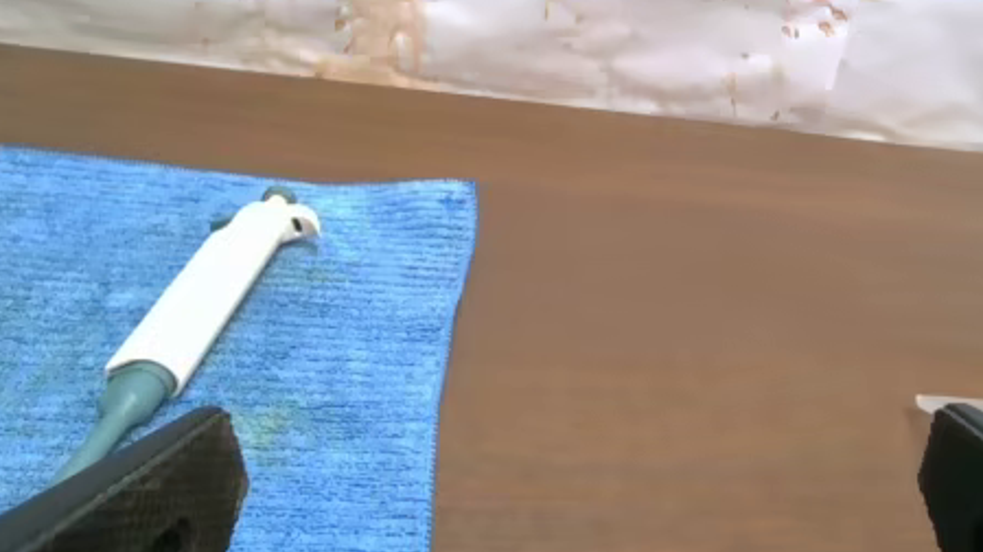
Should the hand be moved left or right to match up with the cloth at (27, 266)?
Left, as far as I can tell.

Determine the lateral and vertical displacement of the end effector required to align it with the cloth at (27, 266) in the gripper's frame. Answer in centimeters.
Shift 28.4cm to the left and 11.8cm down.

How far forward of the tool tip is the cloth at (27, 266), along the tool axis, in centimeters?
Estimated 20.9cm.

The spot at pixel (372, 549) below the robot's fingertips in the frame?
Yes.

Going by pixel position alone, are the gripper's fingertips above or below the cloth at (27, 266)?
The gripper's fingertips appear below the cloth at (27, 266) in the 2D image.

